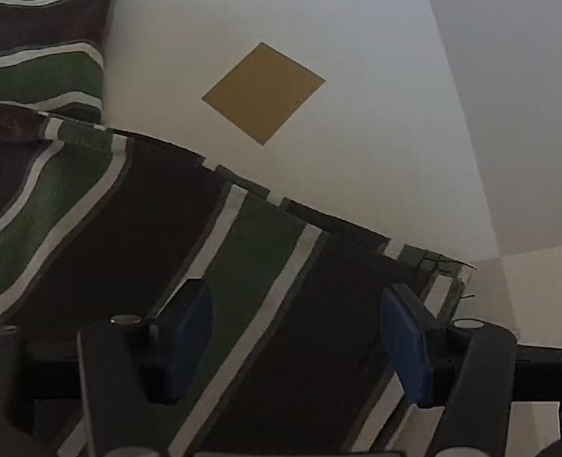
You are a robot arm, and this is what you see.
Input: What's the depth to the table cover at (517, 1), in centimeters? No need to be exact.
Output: 25
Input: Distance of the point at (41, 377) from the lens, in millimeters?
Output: 88
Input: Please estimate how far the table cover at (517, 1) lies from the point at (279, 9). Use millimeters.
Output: 125
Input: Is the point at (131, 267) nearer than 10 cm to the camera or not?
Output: no
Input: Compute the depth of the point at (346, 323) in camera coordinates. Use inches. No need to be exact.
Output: 7
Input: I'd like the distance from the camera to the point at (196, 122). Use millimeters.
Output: 249
